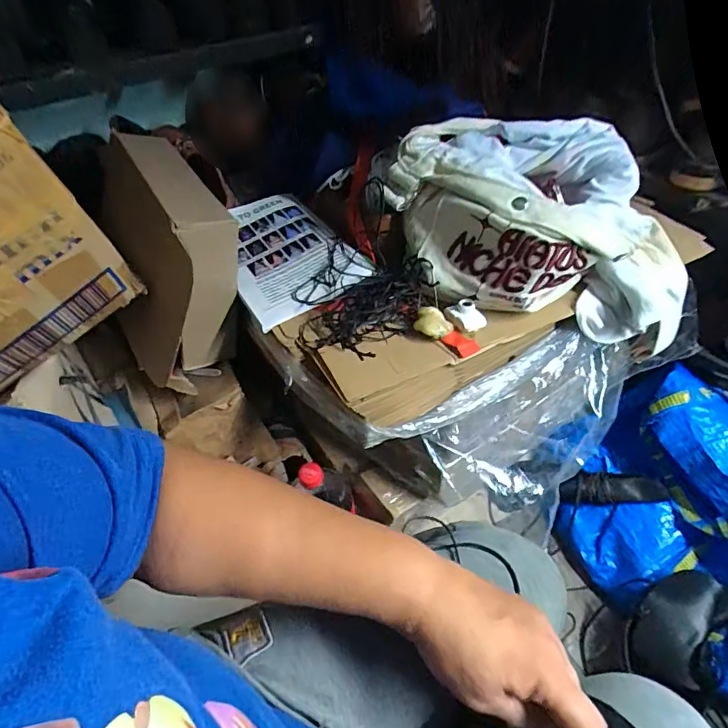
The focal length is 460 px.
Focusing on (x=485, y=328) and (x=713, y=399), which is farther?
(x=713, y=399)

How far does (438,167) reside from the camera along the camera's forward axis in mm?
511

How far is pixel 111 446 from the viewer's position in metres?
0.267

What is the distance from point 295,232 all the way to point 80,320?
289 mm

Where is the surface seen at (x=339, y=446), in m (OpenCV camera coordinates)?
(-0.038, 0.125, 0.704)

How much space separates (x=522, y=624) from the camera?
27.7 cm

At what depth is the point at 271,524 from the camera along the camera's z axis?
0.935 ft

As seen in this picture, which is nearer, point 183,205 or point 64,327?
point 64,327

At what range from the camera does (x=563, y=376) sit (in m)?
0.552

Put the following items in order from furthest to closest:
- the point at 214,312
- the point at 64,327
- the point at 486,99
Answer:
the point at 486,99
the point at 214,312
the point at 64,327

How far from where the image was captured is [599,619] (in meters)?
0.709

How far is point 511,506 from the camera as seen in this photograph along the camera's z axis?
1.608 feet

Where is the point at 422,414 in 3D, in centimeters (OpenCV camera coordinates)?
(6.3, 5.4, 49.9)

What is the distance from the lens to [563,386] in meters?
0.552

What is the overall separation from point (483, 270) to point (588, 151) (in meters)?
0.178

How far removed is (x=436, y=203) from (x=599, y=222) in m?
0.169

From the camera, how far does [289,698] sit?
0.299 m

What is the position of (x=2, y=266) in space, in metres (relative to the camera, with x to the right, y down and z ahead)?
(-0.296, -0.080, 0.379)

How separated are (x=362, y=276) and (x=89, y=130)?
587 millimetres

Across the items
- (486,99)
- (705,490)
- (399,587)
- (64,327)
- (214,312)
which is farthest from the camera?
(486,99)

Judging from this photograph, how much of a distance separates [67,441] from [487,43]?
0.756 meters

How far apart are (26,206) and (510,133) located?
19.02 inches

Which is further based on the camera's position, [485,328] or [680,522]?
[680,522]
